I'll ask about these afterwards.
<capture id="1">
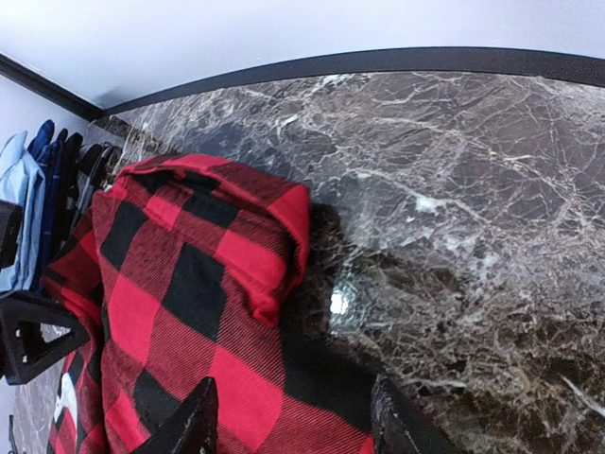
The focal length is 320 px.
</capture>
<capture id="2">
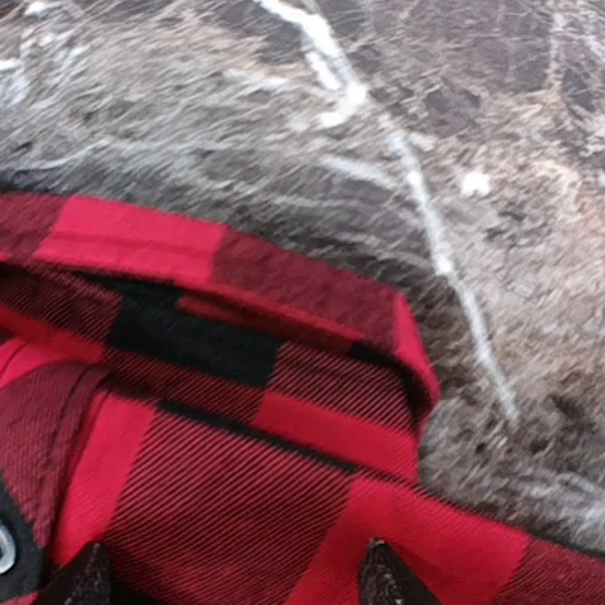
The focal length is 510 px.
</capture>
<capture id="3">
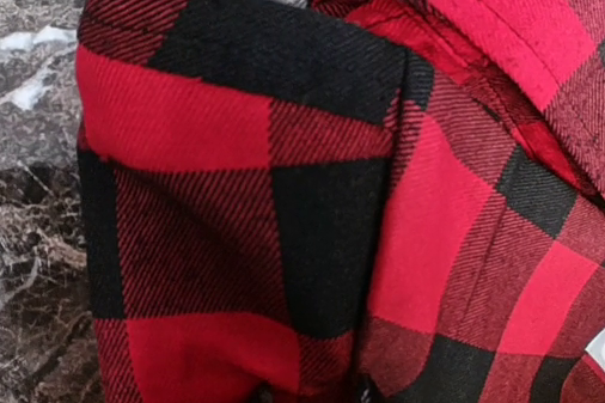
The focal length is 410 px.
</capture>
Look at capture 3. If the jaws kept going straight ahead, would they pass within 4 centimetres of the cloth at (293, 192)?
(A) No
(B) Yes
A
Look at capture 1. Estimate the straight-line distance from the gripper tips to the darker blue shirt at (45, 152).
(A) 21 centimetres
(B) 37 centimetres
B
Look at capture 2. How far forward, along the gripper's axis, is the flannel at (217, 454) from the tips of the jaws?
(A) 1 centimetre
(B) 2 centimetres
A
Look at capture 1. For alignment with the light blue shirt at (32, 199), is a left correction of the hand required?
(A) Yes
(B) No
A
